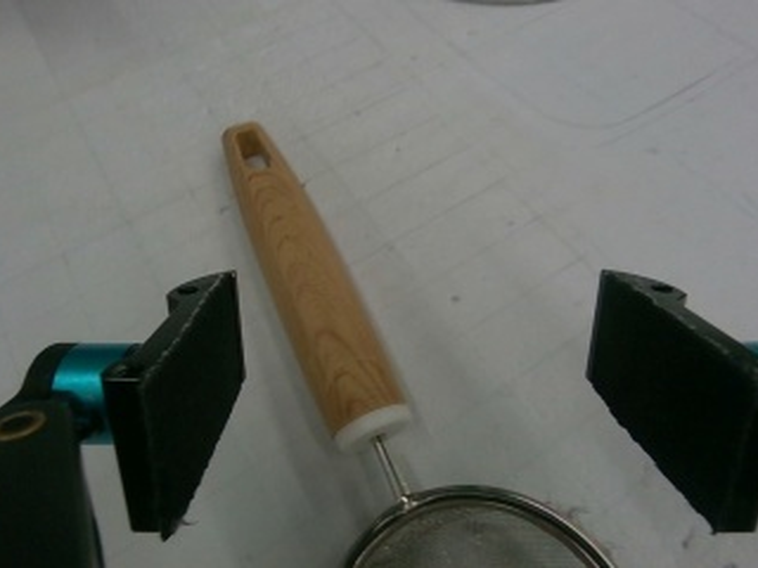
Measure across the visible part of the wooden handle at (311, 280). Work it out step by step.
Actual size ≈ 2.2 cm
Endpoints: (272, 297), (344, 266)
Size in the image = sqrt((344 - 272)^2 + (297 - 266)^2) = 78 px
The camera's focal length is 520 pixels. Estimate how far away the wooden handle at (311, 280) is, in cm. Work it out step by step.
Distance from the camera = focal length * actual size / size in the image = 520 * 2.2 / 78 = 14.7 cm
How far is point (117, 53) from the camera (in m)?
0.225
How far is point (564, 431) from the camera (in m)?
0.138
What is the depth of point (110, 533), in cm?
12.3
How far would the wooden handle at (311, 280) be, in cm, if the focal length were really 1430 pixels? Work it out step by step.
Distance from the camera = focal length * actual size / size in the image = 1430 * 2.2 / 78 = 40.3 cm
